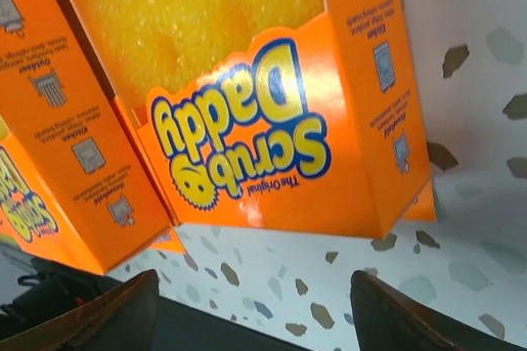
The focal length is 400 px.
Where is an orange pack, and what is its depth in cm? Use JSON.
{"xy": [296, 133], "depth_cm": 11.8}
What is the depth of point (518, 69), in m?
0.111
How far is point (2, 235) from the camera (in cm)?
32.9
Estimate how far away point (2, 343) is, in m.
0.081
